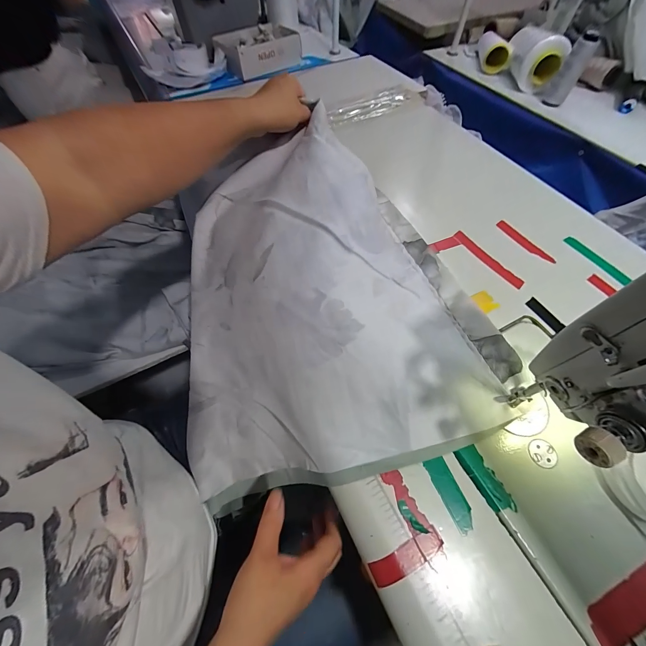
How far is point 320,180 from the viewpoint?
0.363 m

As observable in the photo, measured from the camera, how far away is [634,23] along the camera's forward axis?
592 millimetres

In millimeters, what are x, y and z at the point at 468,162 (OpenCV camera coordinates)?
(274, -304, 543)

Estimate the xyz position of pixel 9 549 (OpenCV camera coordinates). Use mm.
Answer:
(-187, 135, 171)

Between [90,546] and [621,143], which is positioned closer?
[90,546]

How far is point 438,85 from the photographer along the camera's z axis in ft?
2.446

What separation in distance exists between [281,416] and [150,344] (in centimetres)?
53.2

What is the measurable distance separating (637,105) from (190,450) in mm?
1087

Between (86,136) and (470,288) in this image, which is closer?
(86,136)

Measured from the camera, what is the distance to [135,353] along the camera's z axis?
0.701 meters

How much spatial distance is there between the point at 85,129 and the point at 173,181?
0.252 ft

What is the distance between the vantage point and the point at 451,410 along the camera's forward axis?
0.277m

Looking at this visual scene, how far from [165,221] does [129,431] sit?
61.3 centimetres

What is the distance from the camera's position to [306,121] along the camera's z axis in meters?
0.419

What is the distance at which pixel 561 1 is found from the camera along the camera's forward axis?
2.233ft

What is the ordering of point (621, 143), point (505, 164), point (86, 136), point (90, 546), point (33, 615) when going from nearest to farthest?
point (33, 615)
point (90, 546)
point (86, 136)
point (505, 164)
point (621, 143)

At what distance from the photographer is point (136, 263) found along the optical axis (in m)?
0.755

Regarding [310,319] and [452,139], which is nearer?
[310,319]

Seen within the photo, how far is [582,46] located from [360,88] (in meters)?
0.423

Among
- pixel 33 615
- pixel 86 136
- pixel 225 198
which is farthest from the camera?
pixel 225 198

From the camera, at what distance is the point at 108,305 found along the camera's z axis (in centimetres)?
73.5

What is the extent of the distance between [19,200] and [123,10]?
4.239 ft

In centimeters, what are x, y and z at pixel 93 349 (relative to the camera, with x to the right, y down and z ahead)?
(-55.6, 6.4, 69.6)
